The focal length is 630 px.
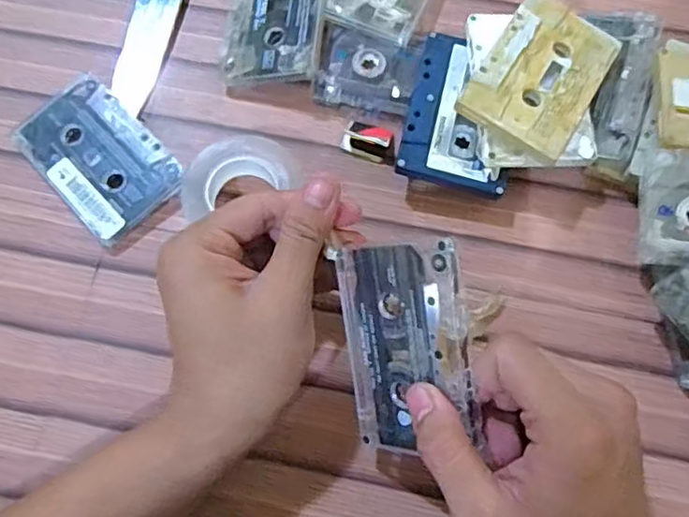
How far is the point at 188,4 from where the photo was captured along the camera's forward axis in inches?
16.68

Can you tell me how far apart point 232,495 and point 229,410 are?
67mm

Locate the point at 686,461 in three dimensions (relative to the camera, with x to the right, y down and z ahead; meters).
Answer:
(0.179, 0.106, 0.332)

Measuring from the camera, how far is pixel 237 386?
0.911 ft

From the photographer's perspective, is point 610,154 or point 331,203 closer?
point 331,203

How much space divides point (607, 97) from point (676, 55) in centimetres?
4.4

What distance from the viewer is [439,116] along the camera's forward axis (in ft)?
1.21

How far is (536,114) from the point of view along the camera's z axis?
0.35 metres

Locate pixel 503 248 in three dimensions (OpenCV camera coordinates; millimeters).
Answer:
(92, -6, 366)

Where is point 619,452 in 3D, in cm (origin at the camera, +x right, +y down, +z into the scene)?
(10.6, 7.5, 24.5)

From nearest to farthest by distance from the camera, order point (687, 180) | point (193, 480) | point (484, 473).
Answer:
1. point (484, 473)
2. point (193, 480)
3. point (687, 180)

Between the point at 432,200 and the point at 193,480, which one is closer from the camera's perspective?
the point at 193,480

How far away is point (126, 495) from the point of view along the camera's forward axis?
269 millimetres

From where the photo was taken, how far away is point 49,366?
1.138ft

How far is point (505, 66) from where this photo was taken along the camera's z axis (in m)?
0.35

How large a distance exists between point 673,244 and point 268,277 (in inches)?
8.57

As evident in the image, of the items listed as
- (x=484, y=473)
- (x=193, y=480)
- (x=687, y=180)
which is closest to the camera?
(x=484, y=473)

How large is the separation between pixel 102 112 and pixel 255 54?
99 mm

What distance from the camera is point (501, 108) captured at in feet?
1.13

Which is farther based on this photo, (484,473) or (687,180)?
(687,180)

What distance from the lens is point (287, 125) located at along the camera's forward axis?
394 mm

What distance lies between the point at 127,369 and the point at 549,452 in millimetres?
224

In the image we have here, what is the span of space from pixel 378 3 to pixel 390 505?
29.9 cm
